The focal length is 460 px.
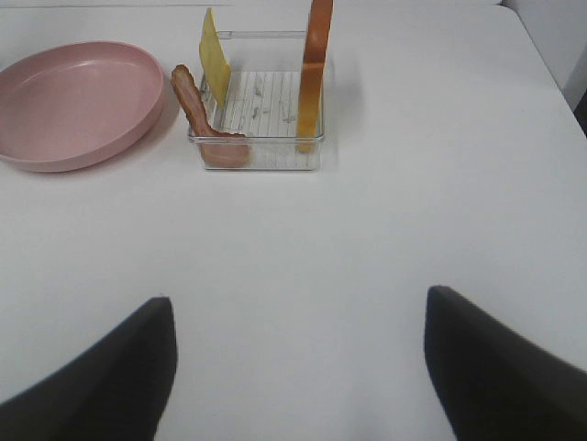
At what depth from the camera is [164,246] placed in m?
0.413

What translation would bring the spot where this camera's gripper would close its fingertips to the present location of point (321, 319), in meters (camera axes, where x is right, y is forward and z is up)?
(0.022, 0.246, -0.060)

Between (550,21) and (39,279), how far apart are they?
0.630 meters

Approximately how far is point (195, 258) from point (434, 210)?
0.224 meters

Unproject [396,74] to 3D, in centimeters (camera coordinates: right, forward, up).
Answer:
(12.7, 56.9, 15.9)

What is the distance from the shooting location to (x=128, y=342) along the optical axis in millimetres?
92

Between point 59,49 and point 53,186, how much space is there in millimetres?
204

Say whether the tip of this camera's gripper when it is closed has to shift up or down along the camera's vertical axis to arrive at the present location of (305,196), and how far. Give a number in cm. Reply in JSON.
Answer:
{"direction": "up", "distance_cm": 3.9}

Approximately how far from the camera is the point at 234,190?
0.453 metres

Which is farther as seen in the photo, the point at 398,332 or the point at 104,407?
the point at 398,332

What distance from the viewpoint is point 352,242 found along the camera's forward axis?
16.24 inches

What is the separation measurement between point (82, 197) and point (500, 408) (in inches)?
17.42

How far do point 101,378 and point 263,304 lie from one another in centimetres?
30.0

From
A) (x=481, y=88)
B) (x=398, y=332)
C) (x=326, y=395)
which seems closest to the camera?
(x=326, y=395)

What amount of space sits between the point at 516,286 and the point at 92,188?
400 mm

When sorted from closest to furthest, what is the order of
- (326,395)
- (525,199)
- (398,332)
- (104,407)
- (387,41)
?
(104,407) < (326,395) < (398,332) < (525,199) < (387,41)

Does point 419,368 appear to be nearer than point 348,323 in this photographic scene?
Yes

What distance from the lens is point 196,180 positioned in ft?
1.519

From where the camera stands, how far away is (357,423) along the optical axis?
31.7cm

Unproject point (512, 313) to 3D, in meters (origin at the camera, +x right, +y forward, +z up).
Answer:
(0.173, 0.367, -0.087)

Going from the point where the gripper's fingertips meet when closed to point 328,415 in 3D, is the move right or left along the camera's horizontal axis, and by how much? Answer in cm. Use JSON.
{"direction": "right", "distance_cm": 2.4}

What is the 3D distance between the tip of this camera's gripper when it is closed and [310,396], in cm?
23.4

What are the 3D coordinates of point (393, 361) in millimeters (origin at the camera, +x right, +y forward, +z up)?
(74, 344, -117)

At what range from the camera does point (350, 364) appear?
343 millimetres

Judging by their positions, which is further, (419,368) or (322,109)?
(322,109)

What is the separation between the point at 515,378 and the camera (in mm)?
78

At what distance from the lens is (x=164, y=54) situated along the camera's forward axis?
23.78 inches
